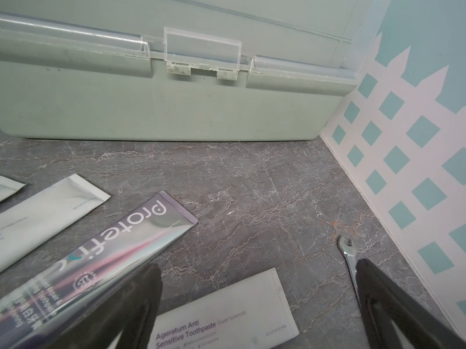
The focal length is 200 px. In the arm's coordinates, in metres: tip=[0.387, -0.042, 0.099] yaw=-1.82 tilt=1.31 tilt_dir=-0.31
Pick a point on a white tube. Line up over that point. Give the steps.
White tube: pixel (223, 313)
Spot straight below the gripper: (236, 322)
Error right in the image ≈ -0.010 m
Error up in the image ≈ 0.004 m
Image right, in the arm's axes = (cos(yaw), sin(yaw)) = (cos(-1.82), sin(-1.82)) = (-0.247, -0.969)
Image up, in the arm's axes = (-sin(yaw), cos(yaw)) = (0.969, -0.247)
Move = error right * image right + error up * image up = -0.010 * (-0.247, -0.969) + 0.004 * (0.969, -0.247) = (0.006, 0.009) m
Target = tip + move = (0.387, -0.042) + (0.006, 0.009) = (0.393, -0.033) m
Length of the move = sqrt(0.006^2 + 0.009^2) = 0.011 m
Lined up before the move (within 0.02 m)? 0.011 < 0.02, so yes
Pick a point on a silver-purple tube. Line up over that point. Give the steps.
Silver-purple tube: pixel (126, 241)
Spot straight below the gripper: (236, 322)
Error right in the image ≈ -0.095 m
Error up in the image ≈ 0.045 m
Image right, in the arm's axes = (cos(yaw), sin(yaw)) = (cos(-1.82), sin(-1.82)) = (-0.247, -0.969)
Image up, in the arm's axes = (-sin(yaw), cos(yaw)) = (0.969, -0.247)
Move = error right * image right + error up * image up = -0.095 * (-0.247, -0.969) + 0.045 * (0.969, -0.247) = (0.067, 0.081) m
Target = tip + move = (0.387, -0.042) + (0.067, 0.081) = (0.454, 0.039) m
Length of the move = sqrt(0.067^2 + 0.081^2) = 0.105 m
Lined up before the move (within 0.02 m)? 0.105 >= 0.02, so no
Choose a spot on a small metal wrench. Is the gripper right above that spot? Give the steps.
Small metal wrench: pixel (345, 245)
Spot straight below the gripper: (236, 322)
Error right in the image ≈ 0.126 m
Error up in the image ≈ 0.083 m
Image right, in the arm's axes = (cos(yaw), sin(yaw)) = (cos(-1.82), sin(-1.82)) = (-0.247, -0.969)
Image up, in the arm's axes = (-sin(yaw), cos(yaw)) = (0.969, -0.247)
Move = error right * image right + error up * image up = 0.126 * (-0.247, -0.969) + 0.083 * (0.969, -0.247) = (0.049, -0.143) m
Target = tip + move = (0.387, -0.042) + (0.049, -0.143) = (0.436, -0.185) m
Length of the move = sqrt(0.049^2 + (-0.143)^2) = 0.151 m
Lined up (within 0.02 m)? 0.151 >= 0.02, so no
